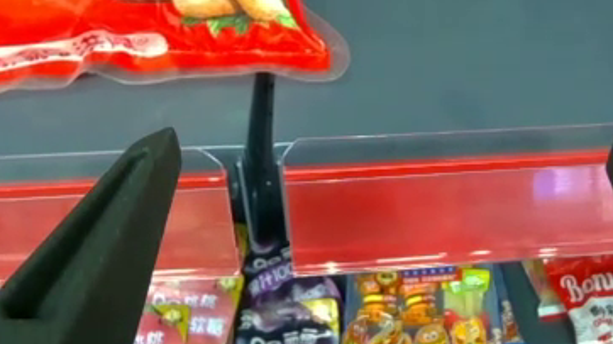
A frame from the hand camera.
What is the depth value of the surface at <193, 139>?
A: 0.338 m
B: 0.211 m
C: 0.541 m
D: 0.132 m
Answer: B
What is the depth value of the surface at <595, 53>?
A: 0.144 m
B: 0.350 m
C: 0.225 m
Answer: C
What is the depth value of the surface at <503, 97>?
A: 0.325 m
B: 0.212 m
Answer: B
